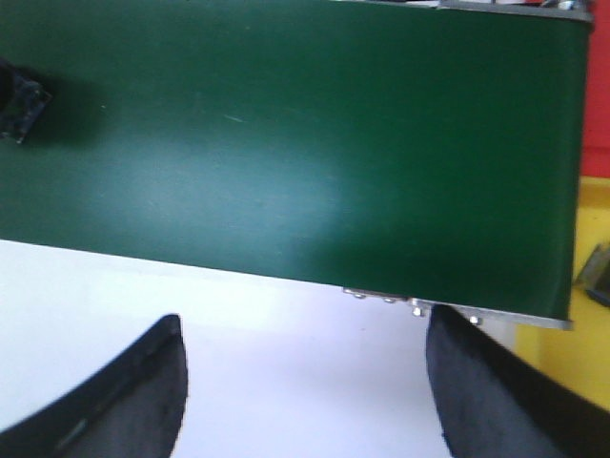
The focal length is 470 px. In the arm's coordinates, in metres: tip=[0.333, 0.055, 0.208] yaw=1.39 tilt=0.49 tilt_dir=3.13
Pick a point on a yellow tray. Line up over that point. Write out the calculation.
Yellow tray: at (572, 353)
Going straight down, the gripper lands at: (339, 303)
Gap right in the picture ≈ 0.143 m
Gap up in the picture ≈ -0.033 m
Picture right, in the arm's axes = (cos(yaw), sin(yaw)) = (cos(1.39), sin(1.39)) = (0.180, 0.984)
Picture up, in the arm's axes = (-sin(yaw), cos(yaw)) = (-0.984, 0.180)
Move = gap right × picture right + gap up × picture up = 0.143 × (0.180, 0.984) + (-0.033) × (-0.984, 0.180) = (0.058, 0.135) m
Goal = tip + move = (0.333, 0.055) + (0.058, 0.135) = (0.391, 0.190) m
Length of the move = √(0.058² + 0.135²) = 0.147 m
Lined up before moving (within 0.02 m)? 0.147 ≥ 0.02, so no
